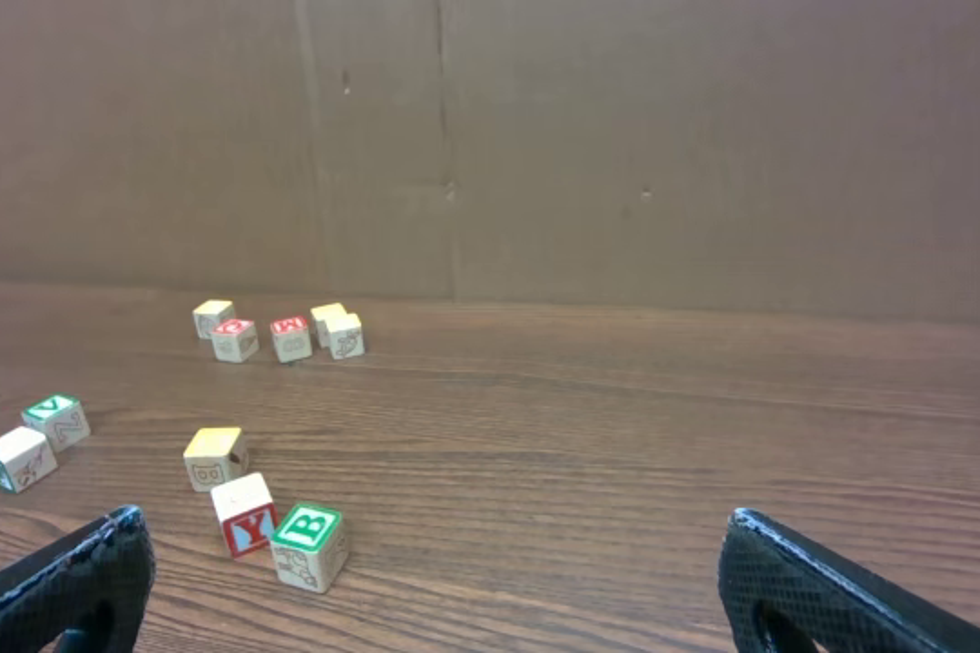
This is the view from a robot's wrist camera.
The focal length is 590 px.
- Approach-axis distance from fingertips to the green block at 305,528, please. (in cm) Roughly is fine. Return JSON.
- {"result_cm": 17}
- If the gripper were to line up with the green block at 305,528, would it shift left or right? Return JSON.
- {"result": "left"}
